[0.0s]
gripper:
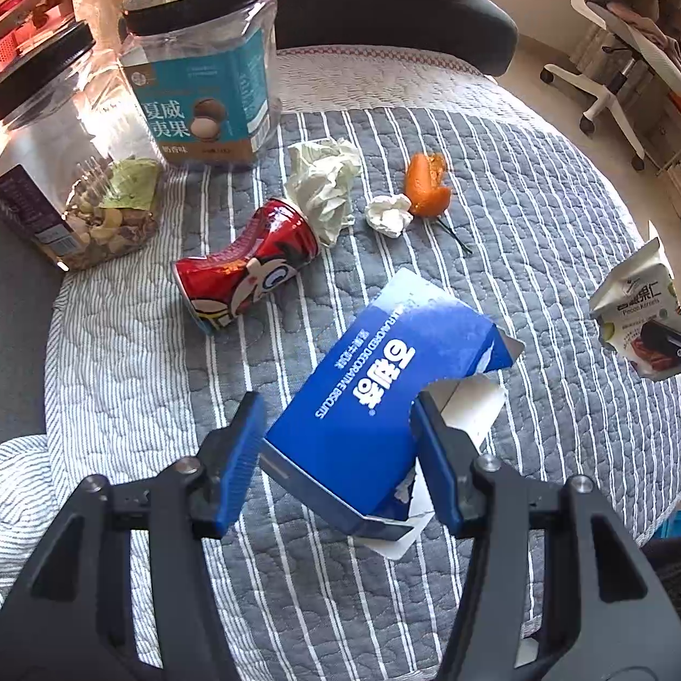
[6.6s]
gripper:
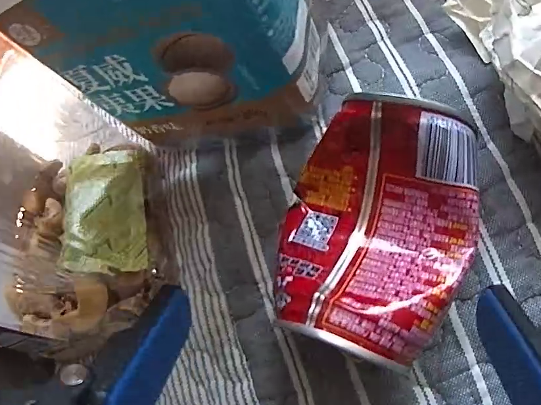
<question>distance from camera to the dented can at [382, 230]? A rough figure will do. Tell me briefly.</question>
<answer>0.11 m.</answer>
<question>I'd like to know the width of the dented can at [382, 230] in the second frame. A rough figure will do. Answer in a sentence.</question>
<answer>I'd estimate 0.06 m.</answer>
